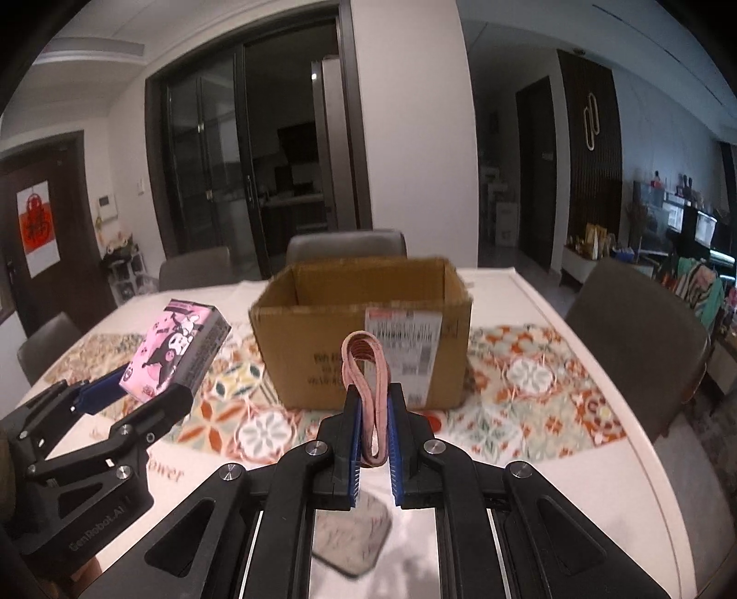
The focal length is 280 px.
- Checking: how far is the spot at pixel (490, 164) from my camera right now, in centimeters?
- Approx. 325.0 centimeters.
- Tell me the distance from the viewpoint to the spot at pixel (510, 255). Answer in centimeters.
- Approx. 310.8 centimeters.
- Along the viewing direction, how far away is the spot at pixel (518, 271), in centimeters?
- Approx. 265.1 centimeters.
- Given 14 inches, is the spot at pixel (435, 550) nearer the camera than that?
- Yep.
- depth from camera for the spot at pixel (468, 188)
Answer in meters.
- Approx. 1.345 meters.
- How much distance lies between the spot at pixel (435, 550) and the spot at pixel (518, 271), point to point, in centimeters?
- Approx. 294.4 centimeters.
